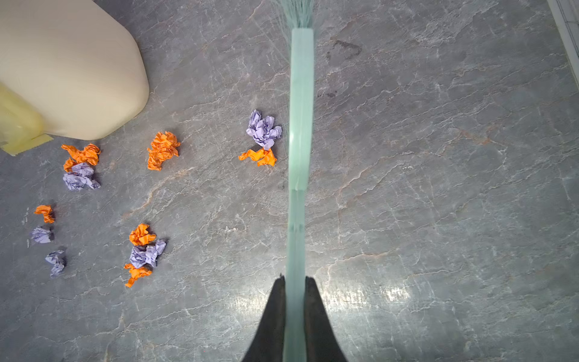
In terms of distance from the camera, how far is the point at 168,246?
0.340m

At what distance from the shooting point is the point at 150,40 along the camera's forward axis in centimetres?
39.7

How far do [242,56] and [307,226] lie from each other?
279mm

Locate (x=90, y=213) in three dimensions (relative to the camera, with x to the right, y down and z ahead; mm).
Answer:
(-394, 71, 394)

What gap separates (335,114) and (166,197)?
307 mm

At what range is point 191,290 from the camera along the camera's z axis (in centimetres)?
32.0

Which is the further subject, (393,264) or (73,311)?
(73,311)

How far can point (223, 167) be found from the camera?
0.327m

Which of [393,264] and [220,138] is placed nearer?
[393,264]

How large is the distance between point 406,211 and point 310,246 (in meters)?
0.130

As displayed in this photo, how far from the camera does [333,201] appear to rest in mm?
278

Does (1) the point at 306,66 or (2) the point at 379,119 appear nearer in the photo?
(1) the point at 306,66

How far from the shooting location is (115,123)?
37.5cm

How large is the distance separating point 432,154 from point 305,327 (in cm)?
26.3

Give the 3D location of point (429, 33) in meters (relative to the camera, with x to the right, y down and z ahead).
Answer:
(0.180, -0.175, 0.268)

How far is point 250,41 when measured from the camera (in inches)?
13.29

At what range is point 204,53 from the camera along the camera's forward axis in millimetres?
359

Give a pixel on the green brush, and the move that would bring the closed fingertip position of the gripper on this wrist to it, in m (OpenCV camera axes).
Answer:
(300, 109), offset (0.004, -0.076, -0.010)
